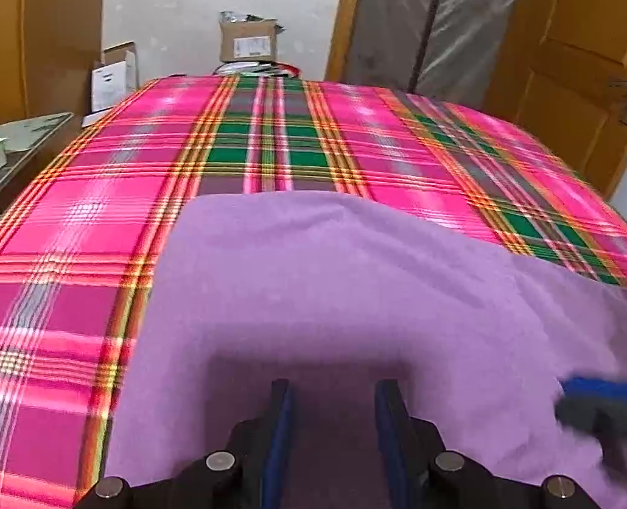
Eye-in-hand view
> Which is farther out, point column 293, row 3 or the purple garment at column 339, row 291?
point column 293, row 3
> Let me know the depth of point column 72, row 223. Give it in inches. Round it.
9 inches
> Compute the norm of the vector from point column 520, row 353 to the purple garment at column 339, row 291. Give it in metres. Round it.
0.10 metres
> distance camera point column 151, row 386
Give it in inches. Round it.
5 inches
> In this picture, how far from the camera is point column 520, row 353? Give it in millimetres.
166 millimetres
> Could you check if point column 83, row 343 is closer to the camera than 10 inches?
yes
